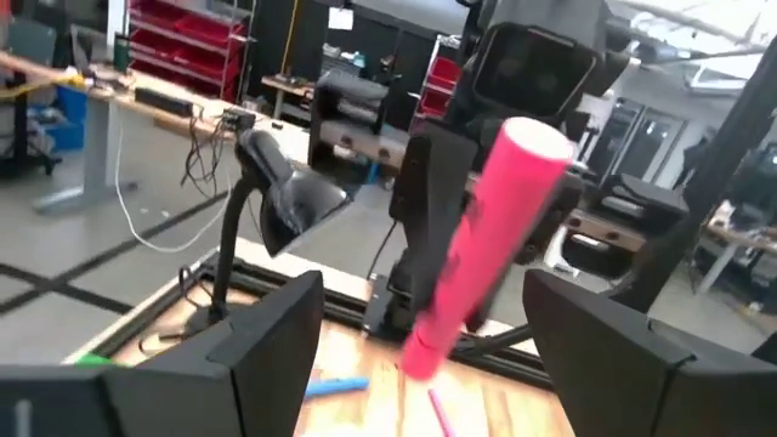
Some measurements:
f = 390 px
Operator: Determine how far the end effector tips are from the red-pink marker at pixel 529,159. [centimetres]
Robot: I'd put it at 4.4 cm.
